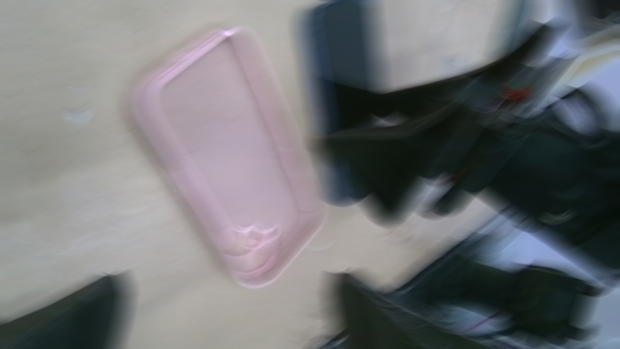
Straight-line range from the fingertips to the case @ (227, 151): 11.0 cm.
